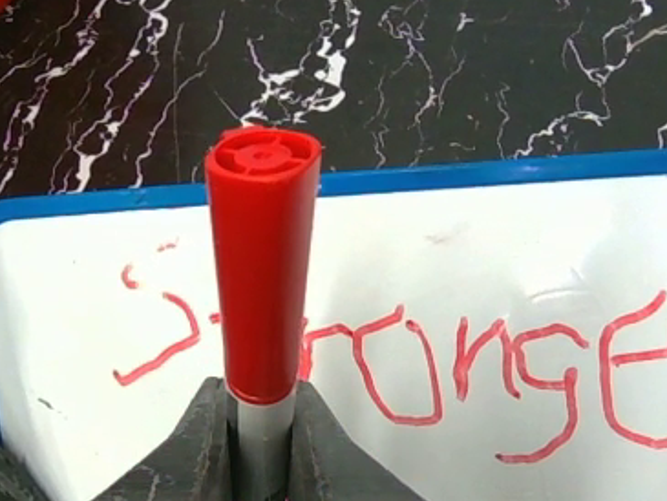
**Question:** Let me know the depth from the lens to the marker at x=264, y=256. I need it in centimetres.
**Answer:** approx. 7.4 centimetres

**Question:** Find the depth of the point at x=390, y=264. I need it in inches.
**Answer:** approx. 6.9 inches

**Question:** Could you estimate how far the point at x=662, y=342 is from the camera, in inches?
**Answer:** approx. 6.7 inches

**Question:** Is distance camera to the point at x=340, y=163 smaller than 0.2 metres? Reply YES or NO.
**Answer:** NO

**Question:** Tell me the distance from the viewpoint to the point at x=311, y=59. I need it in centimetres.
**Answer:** approx. 45.3 centimetres

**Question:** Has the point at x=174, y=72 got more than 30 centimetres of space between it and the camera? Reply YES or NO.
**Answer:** YES

